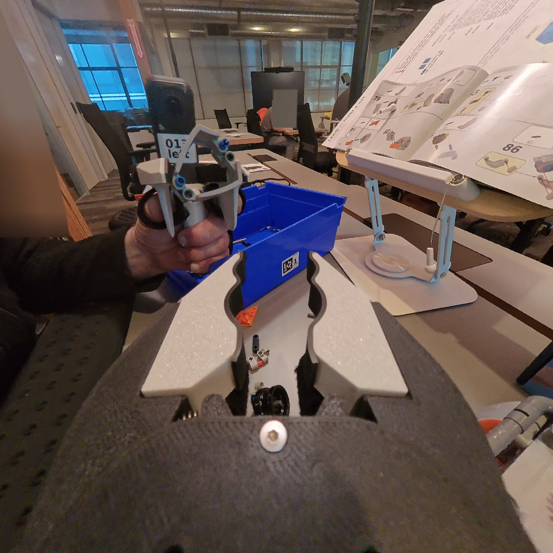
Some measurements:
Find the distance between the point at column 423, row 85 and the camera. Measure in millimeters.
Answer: I'd estimate 335 mm.
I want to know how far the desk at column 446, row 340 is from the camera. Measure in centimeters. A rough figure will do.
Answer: Estimated at 29 cm.
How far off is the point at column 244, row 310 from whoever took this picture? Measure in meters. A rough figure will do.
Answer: Maybe 0.35 m.
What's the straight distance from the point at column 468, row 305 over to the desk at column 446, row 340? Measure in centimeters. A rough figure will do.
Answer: Estimated: 9 cm.
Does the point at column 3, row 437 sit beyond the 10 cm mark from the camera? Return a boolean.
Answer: True
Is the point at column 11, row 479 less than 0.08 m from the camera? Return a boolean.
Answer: False
